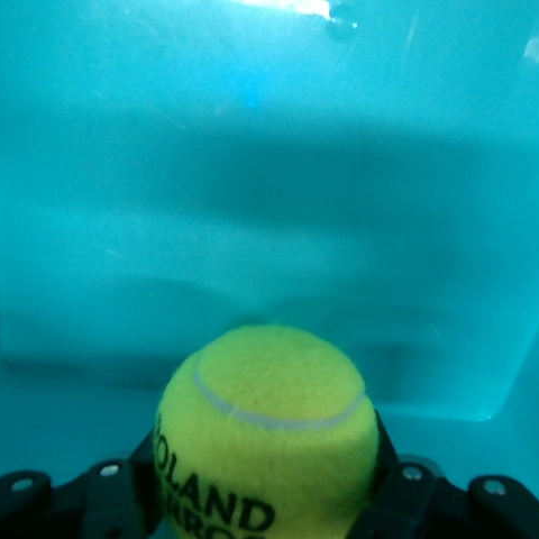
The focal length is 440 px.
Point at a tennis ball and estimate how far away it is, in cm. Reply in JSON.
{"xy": [265, 440], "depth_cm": 10.6}
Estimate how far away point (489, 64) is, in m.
0.143
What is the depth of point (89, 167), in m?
0.145
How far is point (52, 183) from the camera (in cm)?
14.6
